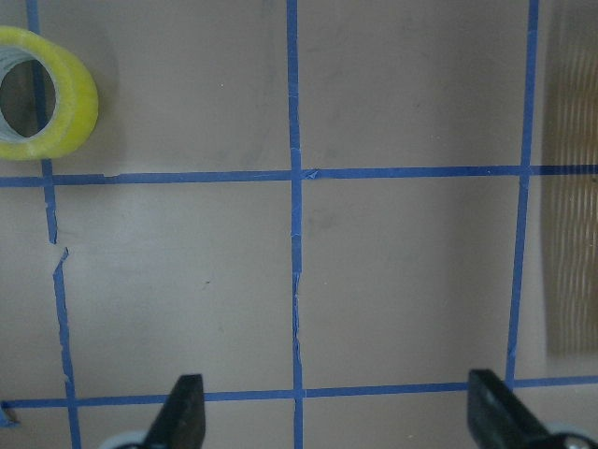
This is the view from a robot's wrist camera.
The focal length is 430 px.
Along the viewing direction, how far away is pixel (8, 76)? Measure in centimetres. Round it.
~41 centimetres

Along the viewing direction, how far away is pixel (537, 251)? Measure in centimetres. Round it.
~47 centimetres

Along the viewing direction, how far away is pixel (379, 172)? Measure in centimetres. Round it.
~44 centimetres

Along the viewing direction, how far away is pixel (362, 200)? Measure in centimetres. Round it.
~45 centimetres

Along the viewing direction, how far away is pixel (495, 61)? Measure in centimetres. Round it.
~43 centimetres

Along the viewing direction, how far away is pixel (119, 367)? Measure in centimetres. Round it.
~46 centimetres

